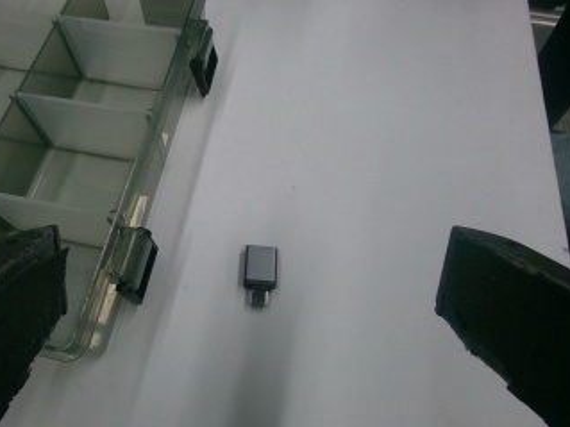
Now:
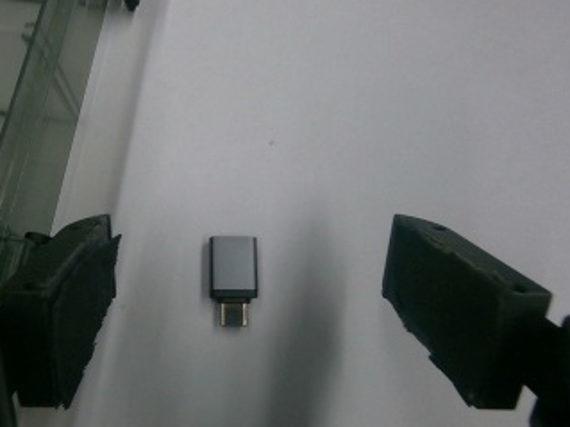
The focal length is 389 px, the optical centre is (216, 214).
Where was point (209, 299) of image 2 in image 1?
[243, 286]
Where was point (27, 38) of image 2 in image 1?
[148, 117]
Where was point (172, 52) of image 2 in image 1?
[228, 124]
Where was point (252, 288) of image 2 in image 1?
[273, 280]
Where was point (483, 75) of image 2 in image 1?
[452, 148]
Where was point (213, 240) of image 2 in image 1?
[248, 247]
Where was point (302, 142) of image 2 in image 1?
[314, 187]
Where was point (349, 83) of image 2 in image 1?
[351, 149]
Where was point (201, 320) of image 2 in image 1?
[236, 301]
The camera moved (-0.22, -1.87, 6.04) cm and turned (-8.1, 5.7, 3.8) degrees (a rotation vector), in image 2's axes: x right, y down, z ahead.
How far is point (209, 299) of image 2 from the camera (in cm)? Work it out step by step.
Match in image 1: (243, 286)
Lens distortion: small
With the camera's turn undone = (243, 286) rotated by (8.1, -5.7, -3.8) degrees = (207, 229)
Disparity in y = 229 - 299 = -70 px
Pixels from centre = 229 - 214 = 15 px
Depth = (focal length · move down - pixels from centre · move ahead) / disparity = (389 · (-1.87) - 15 · 6.04) / (-70) = (-727.43 - 90.6) / (-70) = -818.03 / (-70) = 11.7 cm
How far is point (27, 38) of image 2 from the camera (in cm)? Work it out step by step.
Match in image 1: (148, 117)
Lens distortion: small
With the camera's turn undone = (148, 117) rotated by (8.1, -5.7, -3.8) degrees = (94, 59)
Disparity in x = 94 - 27 = 67 px
Pixels from centre = 94 - 216 = -122 px
Depth = (focal length · move right - pixels from centre · move ahead) / disparity = (389 · (-0.22) - (-122) · 6.04) / 67 = (-85.58 - (-736.88)) / 67 = 651.3 / 67 = 9.7 cm
